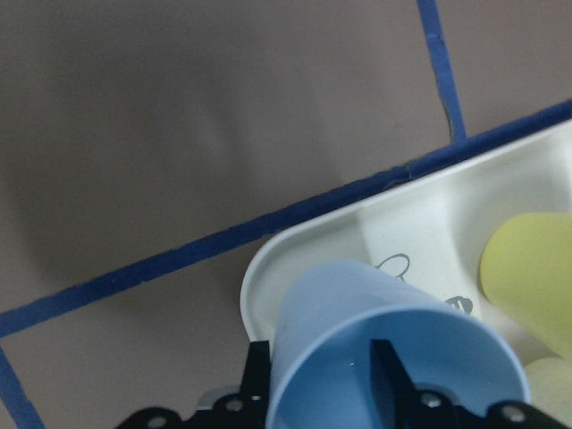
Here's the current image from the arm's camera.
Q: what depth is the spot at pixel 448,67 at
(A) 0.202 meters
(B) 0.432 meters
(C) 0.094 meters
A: (A) 0.202 meters
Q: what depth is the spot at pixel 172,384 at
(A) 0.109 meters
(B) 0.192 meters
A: (B) 0.192 meters
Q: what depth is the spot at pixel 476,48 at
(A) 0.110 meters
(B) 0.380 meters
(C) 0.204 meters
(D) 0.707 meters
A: (C) 0.204 meters
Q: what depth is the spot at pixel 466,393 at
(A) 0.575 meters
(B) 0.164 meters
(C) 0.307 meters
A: (B) 0.164 meters
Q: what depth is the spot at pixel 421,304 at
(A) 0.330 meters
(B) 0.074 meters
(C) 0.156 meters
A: (C) 0.156 meters
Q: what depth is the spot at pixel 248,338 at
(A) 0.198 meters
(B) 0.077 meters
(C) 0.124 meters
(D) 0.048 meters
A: (A) 0.198 meters
